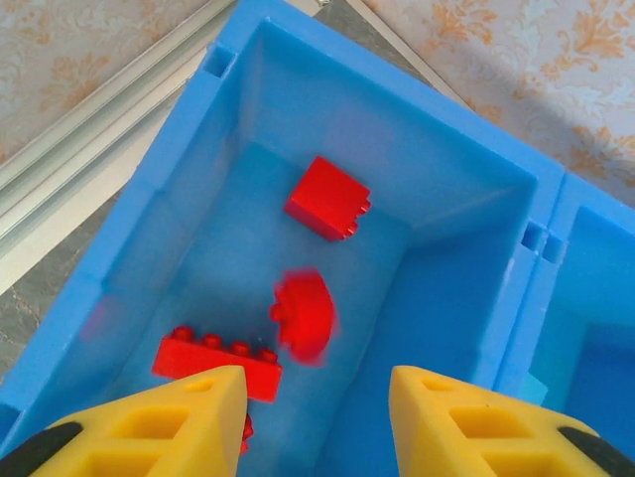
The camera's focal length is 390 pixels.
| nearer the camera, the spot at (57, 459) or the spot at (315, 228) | the spot at (57, 459) |
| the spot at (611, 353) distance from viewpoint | 10.3 inches |
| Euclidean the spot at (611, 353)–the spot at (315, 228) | 8.6 inches |
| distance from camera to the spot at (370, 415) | 8.0 inches |
